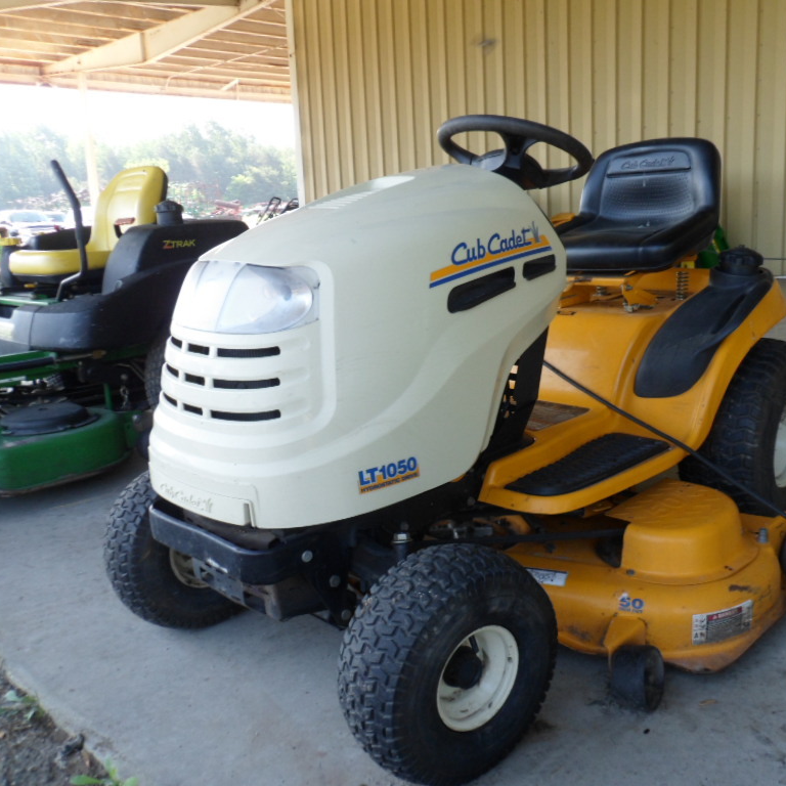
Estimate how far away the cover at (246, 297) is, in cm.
135.8
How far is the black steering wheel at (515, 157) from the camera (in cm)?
186.5
